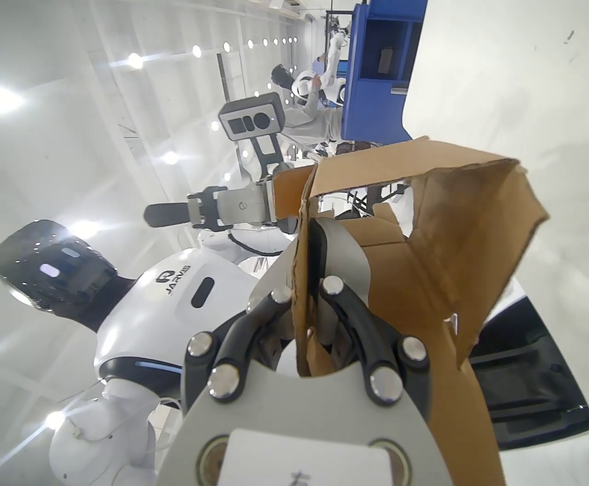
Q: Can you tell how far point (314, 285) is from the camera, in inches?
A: Roughly 4.4 in.
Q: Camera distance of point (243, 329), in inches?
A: Roughly 2.9 in from the viewpoint.
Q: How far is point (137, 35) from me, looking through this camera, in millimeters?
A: Point (137, 35) sits about 3339 mm away.
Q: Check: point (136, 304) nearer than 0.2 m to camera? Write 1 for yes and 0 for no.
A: 0
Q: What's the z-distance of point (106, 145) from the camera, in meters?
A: That's 3.214 m.
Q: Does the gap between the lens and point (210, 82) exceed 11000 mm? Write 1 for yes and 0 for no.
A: 0
